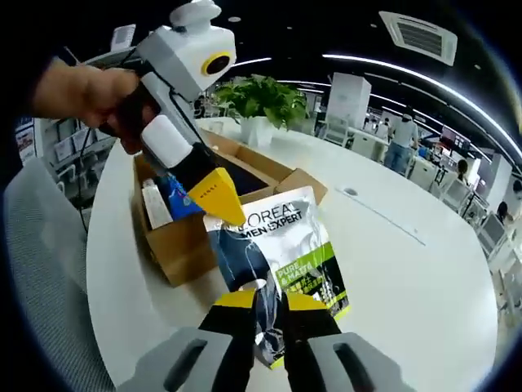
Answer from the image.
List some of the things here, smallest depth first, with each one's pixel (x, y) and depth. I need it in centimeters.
- cardboard box: [181, 247], 15.0 cm
- white box: [158, 214], 17.8 cm
- blue plastic package: [180, 206], 22.8 cm
- green potted plant: [263, 104], 55.8 cm
- gray chair: [337, 131], 285.2 cm

